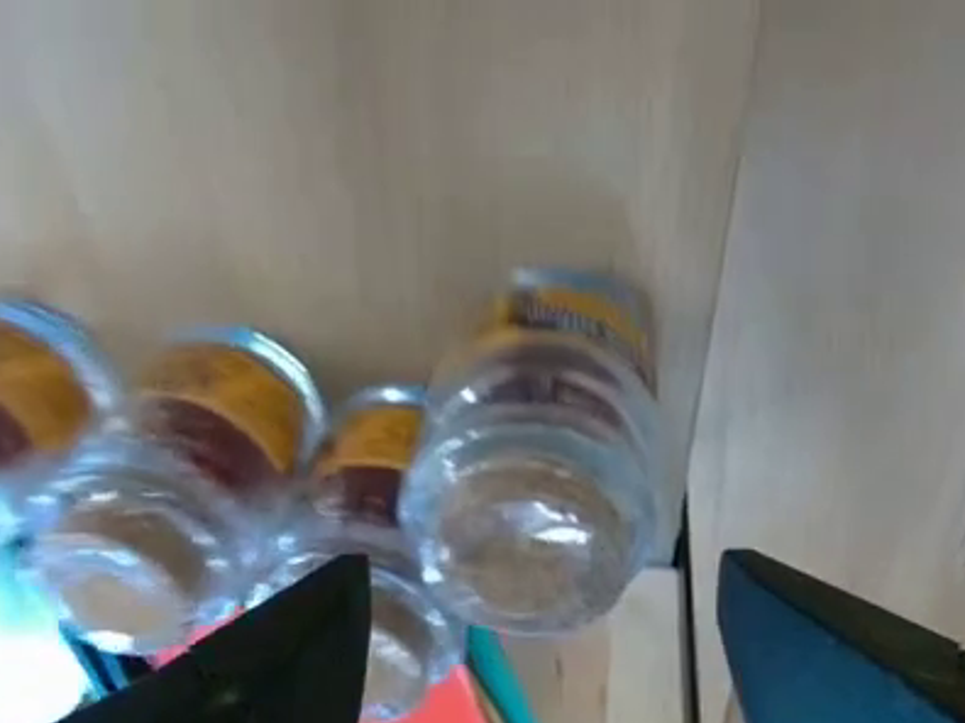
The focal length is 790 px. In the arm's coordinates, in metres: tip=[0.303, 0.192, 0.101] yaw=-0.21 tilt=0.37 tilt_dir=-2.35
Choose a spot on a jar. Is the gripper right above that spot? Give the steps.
Jar: at (531, 497)
Going straight down, the gripper lands at: (555, 542)
Gap right in the image ≈ -0.004 m
Gap up in the image ≈ 0.006 m
Image right, in the arm's axes = (cos(yaw), sin(yaw)) = (cos(-0.21), sin(-0.21)) = (0.978, -0.208)
Image up, in the arm's axes = (-sin(yaw), cos(yaw)) = (0.208, 0.978)
Move = gap right × image right + gap up × image up = -0.004 × (0.978, -0.208) + 0.006 × (0.208, 0.978) = (-0.003, 0.007) m
New position = tip + move = (0.303, 0.192) + (-0.003, 0.007) = (0.300, 0.199) m
Distance to move = √((-0.003)² + 0.007²) = 0.008 m
Lined up (within 0.02 m)? 0.008 < 0.02, so yes
